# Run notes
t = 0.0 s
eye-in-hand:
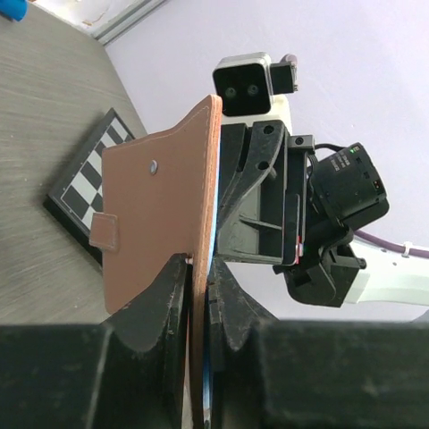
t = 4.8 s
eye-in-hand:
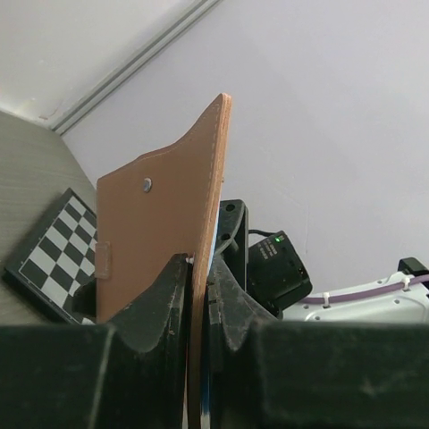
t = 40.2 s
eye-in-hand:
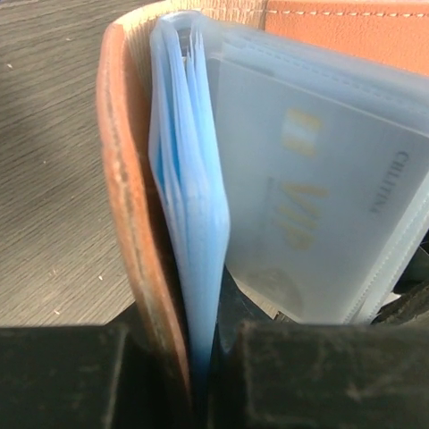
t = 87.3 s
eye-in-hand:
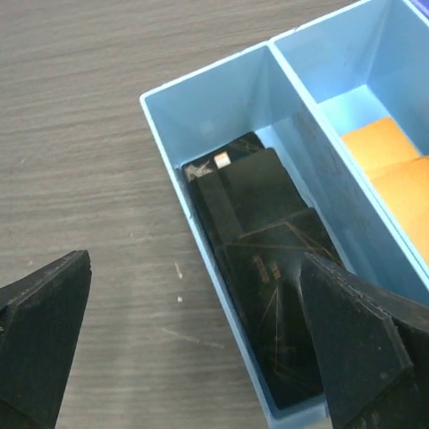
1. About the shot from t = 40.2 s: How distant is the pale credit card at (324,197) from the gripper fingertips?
0.068 metres
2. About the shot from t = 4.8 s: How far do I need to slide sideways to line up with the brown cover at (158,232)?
left 0.015 metres
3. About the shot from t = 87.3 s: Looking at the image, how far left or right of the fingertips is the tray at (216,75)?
right 0.011 metres
